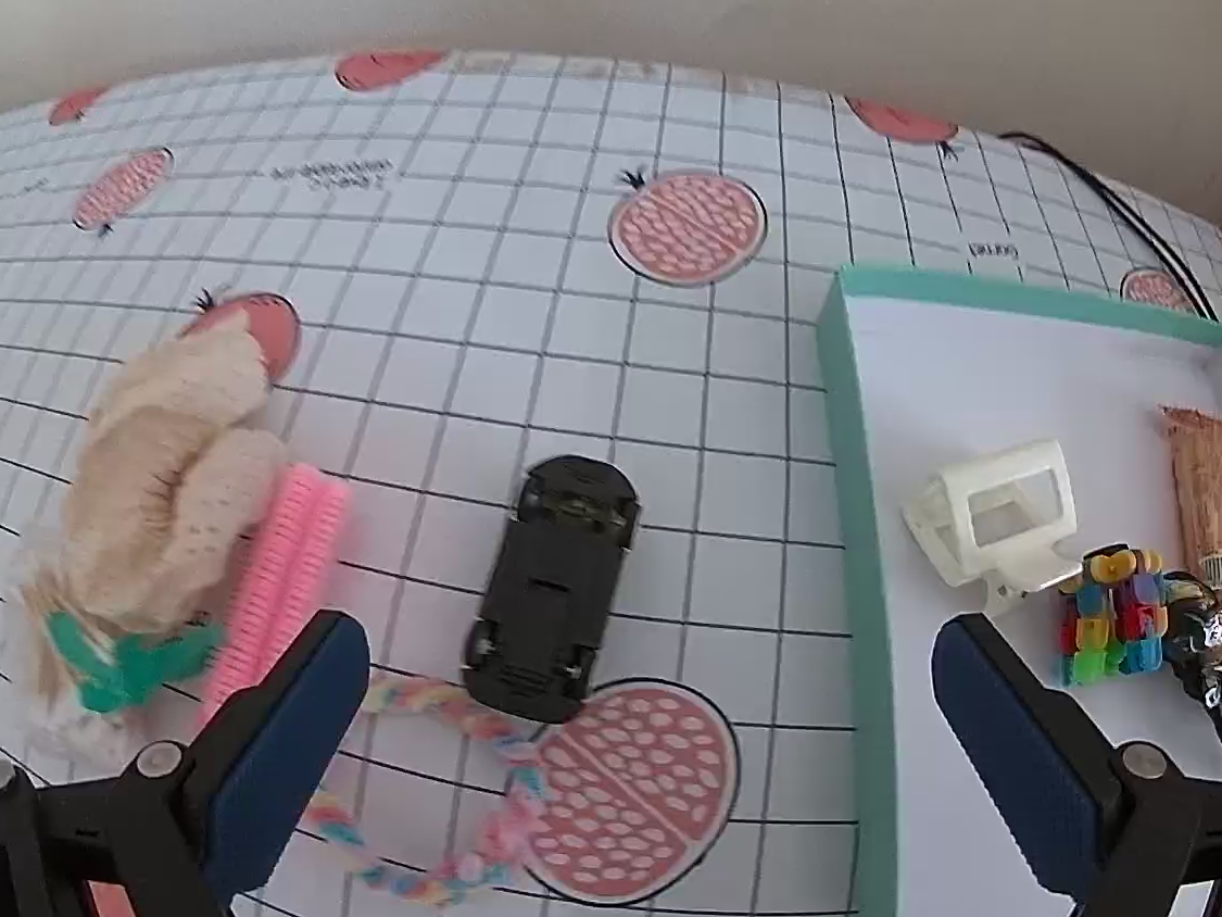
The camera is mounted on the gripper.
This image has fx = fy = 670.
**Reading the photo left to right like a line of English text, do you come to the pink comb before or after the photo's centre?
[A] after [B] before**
B

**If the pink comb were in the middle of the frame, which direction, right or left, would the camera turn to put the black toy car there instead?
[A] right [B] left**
A

